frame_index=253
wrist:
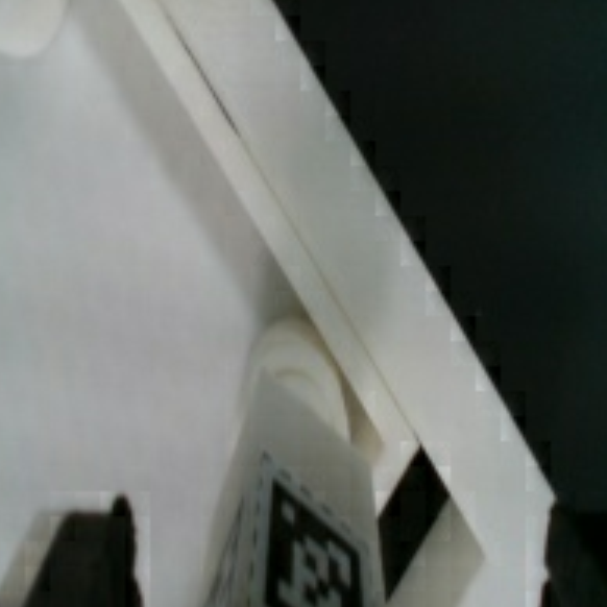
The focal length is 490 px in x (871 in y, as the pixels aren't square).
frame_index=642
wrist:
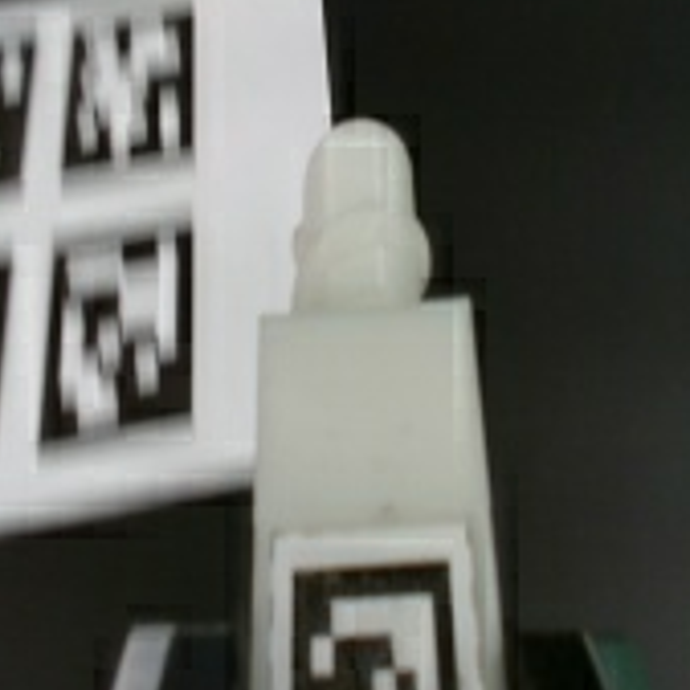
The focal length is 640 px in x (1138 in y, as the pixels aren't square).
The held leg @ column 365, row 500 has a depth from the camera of 8.0 cm.
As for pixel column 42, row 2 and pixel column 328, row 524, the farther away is pixel column 42, row 2.
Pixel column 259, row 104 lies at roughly 23.3 cm from the camera.
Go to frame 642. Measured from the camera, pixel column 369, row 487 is 8.1 cm away.
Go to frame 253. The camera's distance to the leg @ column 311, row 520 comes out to 9.6 cm.
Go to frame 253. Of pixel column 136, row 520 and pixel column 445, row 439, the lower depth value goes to pixel column 445, row 439.
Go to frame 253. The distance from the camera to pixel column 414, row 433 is 13.8 cm.
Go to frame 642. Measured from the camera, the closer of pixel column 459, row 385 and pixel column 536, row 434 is pixel column 459, row 385.
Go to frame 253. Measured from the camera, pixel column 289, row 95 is 12.8 cm away.
